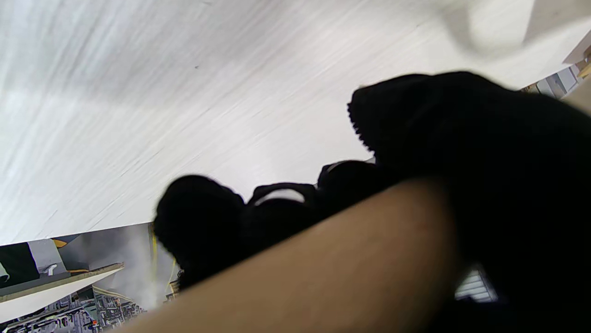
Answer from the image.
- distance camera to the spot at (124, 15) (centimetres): 10
